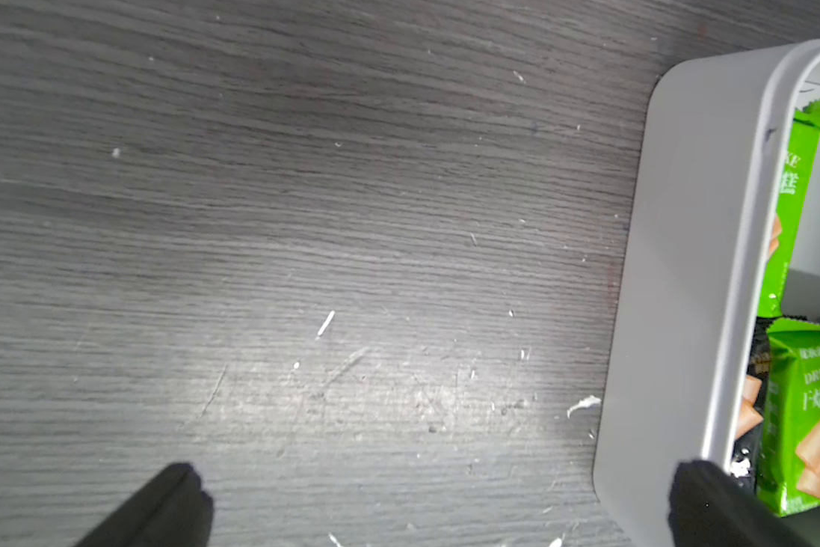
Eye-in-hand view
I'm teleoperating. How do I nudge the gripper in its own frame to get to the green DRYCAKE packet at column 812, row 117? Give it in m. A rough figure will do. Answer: 0.14 m to the right, 0.04 m up, 0.11 m forward
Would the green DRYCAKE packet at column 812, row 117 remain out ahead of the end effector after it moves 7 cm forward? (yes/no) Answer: yes
